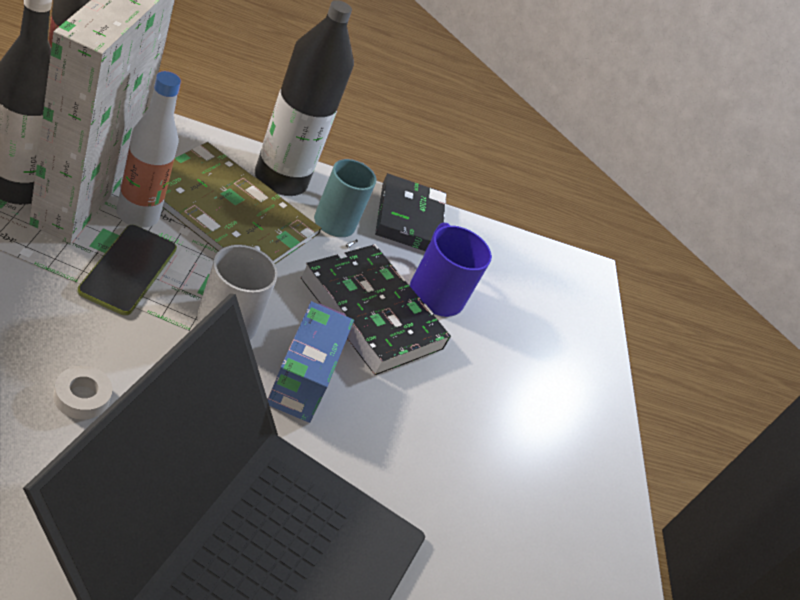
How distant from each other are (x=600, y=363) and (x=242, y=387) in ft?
2.057

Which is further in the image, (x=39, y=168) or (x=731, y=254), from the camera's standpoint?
(x=731, y=254)

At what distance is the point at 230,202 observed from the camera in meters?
1.429

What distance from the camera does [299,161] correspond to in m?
1.460

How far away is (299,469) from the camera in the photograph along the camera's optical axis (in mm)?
1155

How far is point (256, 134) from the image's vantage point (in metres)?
3.081

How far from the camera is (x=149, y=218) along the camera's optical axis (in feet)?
4.407

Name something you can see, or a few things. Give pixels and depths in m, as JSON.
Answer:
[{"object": "book", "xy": [376, 308], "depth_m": 1.362}, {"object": "mug", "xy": [242, 275], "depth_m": 1.282}]

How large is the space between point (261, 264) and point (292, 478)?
0.286 m

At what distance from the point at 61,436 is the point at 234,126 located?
210.7 centimetres

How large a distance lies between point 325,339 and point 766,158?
7.984 ft

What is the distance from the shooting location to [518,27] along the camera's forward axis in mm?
3756

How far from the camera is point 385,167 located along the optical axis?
320.4 cm

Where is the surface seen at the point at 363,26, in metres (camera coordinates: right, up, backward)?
(-0.142, 1.064, -3.784)

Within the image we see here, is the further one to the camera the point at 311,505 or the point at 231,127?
the point at 231,127

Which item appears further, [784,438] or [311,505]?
[784,438]

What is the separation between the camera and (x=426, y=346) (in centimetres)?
135.6

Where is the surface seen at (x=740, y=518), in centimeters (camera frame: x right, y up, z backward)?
(77.9, -50.0, -222.5)
